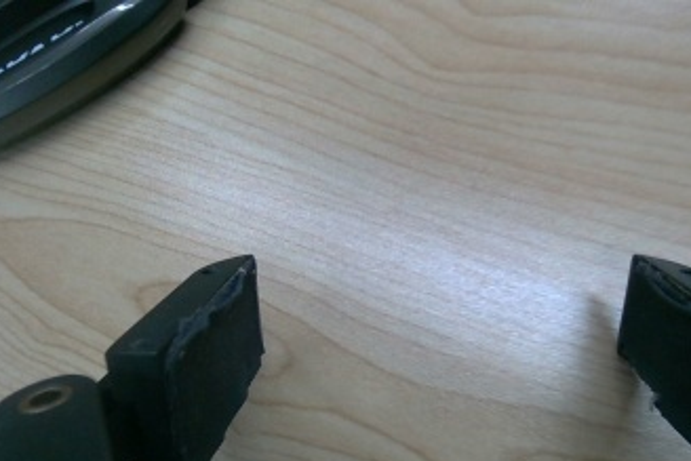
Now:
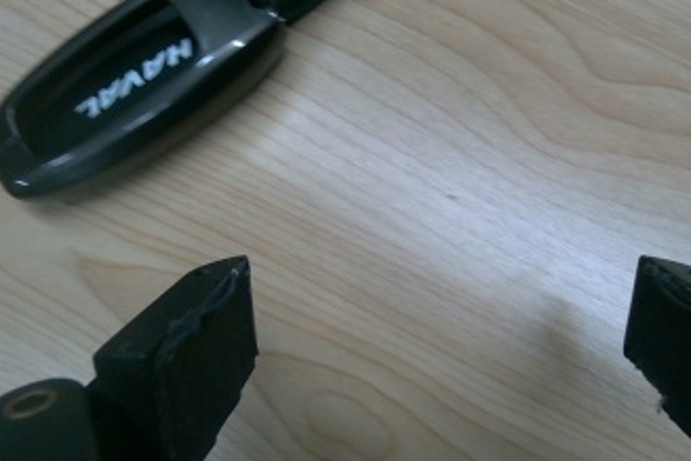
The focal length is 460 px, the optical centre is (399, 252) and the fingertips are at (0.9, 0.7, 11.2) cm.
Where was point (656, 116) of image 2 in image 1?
[533, 38]
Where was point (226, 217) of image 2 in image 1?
[126, 165]
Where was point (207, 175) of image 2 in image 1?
[110, 131]
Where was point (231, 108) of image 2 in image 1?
[134, 72]
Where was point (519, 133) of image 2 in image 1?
[406, 65]
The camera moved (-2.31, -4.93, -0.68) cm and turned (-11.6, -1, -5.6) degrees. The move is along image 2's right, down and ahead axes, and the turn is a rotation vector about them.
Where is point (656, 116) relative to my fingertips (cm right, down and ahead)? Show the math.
Match in image 1: (533, 38)
Lens distortion: small
Corrected for the turn = (533, 38) rotated by (11.6, 1, 5.6) degrees = (587, -73)
Disparity in y = -73 - 116 = -189 px
Pixels from centre = -73 - 252 = -325 px
Depth = (focal length · move down - pixels from centre · move ahead) / disparity = (460 · (-4.93) - (-325) · (-0.68)) / (-189) = (-2267.8 - 221) / (-189) = -2488.8 / (-189) = 13.2 cm
Right of the camera = (x - centre x) · depth / focal length = (656 - 399) · 13.2 / 460 = 7.4 cm
Down from the camera = (y - centre y) · depth / focal length = (116 - 252) · 13.2 / 460 = -3.9 cm
Offset = (right, down, depth) - fingertips = (7.4, -3.9, 13.2) - (0.9, 0.7, 11.2) = (6.5, -4.6, 2.0) cm
Is that point where the fingertips would close? no
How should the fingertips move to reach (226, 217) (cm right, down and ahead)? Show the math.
Match in image 1: (126, 165)
Lens distortion: small
Corrected for the turn = (126, 165) rotated by (11.6, 1, 5.6) degrees = (134, 37)
Disparity in y = 37 - 217 = -180 px
Pixels from centre = 37 - 252 = -215 px
Depth = (focal length · move down - pixels from centre · move ahead) / disparity = (460 · (-4.93) - (-215) · (-0.68)) / (-180) = (-2267.8 - 146.2) / (-180) = -2414 / (-180) = 13.4 cm
Right of the camera = (x - centre x) · depth / focal length = (226 - 399) · 13.4 / 460 = -5.0 cm
Down from the camera = (y - centre y) · depth / focal length = (217 - 252) · 13.4 / 460 = -1.0 cm
Offset = (right, down, depth) - fingertips = (-5.0, -1.0, 13.4) - (0.9, 0.7, 11.2) = (-5.9, -1.7, 2.2) cm
Is that point where the fingertips would close? no
